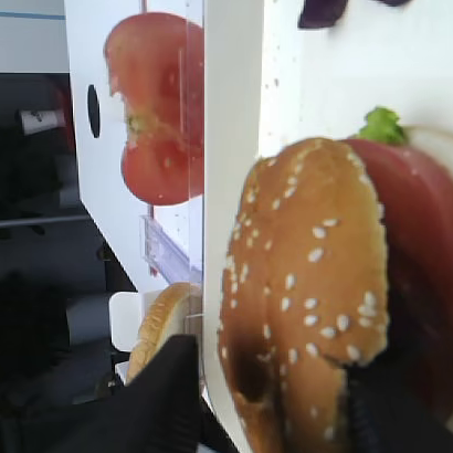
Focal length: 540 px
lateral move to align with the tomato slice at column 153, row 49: 0.05 m left
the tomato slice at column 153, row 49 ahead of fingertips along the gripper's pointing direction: 0.16 m
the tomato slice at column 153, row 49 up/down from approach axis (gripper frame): 0.06 m up
